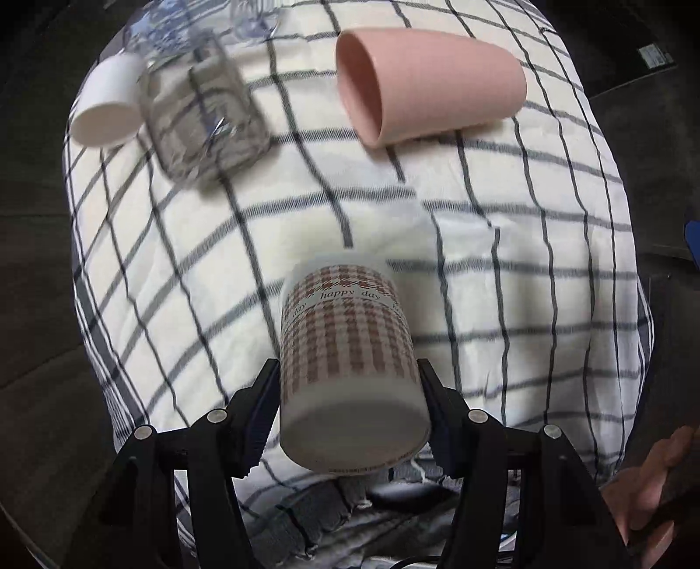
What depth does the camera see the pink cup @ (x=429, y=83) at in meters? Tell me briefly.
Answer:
0.092 m or so.
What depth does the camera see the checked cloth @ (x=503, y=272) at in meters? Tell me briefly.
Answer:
0.170 m or so.
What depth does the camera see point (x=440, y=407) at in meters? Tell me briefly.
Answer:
0.080 m or so.
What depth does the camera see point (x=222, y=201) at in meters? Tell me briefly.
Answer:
0.158 m or so.
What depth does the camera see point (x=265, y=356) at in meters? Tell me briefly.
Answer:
0.177 m or so.
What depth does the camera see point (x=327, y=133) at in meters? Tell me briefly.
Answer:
0.151 m or so.
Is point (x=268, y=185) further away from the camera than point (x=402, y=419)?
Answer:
Yes
